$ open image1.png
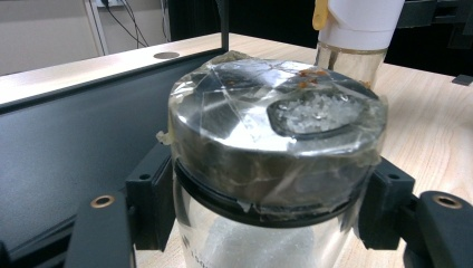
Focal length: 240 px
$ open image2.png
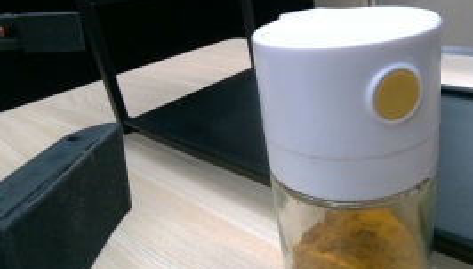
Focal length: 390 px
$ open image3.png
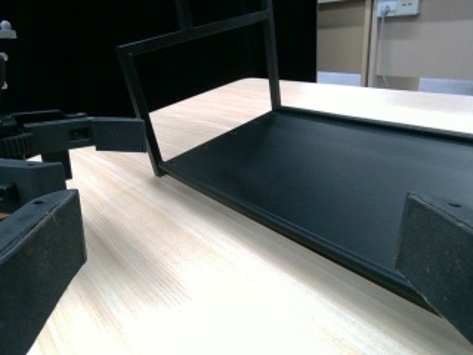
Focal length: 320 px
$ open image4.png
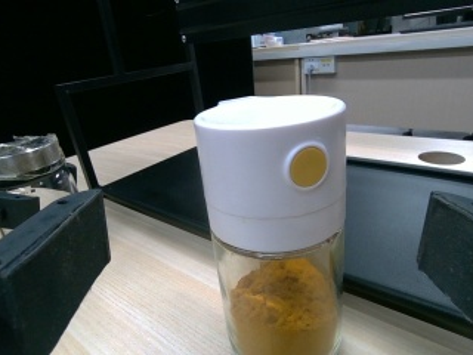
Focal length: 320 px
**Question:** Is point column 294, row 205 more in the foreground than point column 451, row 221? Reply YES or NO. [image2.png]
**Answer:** YES

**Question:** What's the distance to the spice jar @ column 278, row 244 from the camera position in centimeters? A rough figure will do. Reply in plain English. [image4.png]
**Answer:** I'd say 13 cm.

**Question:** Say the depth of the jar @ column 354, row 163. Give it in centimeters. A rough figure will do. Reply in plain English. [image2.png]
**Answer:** Approximately 12 cm.

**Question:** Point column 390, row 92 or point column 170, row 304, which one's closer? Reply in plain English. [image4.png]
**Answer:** It looks like point column 170, row 304 is nearer.

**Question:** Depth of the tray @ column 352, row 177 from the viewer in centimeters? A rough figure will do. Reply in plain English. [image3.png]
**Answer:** Depth: 31 cm.

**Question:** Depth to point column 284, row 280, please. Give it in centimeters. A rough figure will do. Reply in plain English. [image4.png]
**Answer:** It's about 14 cm away.

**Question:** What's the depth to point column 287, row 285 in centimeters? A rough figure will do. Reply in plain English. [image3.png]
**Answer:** 22 cm from the camera.

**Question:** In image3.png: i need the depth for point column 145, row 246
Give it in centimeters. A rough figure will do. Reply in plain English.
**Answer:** It's 27 cm away.

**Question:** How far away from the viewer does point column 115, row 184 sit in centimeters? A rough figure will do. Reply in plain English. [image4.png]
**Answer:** Estimated at 43 cm.

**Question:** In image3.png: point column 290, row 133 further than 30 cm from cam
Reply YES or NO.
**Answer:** YES

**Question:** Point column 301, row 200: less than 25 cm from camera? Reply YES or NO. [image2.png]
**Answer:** YES

